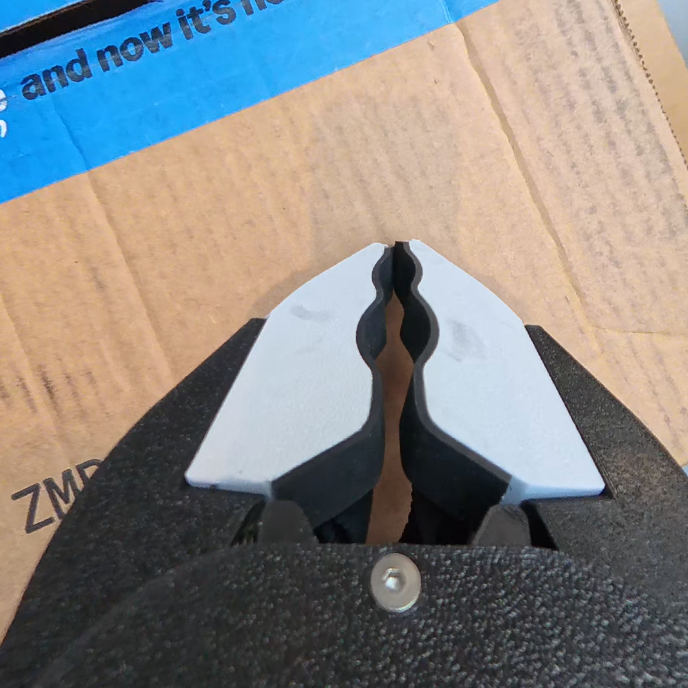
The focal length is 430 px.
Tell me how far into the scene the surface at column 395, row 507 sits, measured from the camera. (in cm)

15.3

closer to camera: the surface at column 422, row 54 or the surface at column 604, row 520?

surface at column 604, row 520

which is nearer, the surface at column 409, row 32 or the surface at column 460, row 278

surface at column 460, row 278

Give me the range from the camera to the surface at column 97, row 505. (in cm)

6.9

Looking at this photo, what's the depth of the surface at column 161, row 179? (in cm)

14.1

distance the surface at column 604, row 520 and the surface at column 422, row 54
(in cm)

13.8

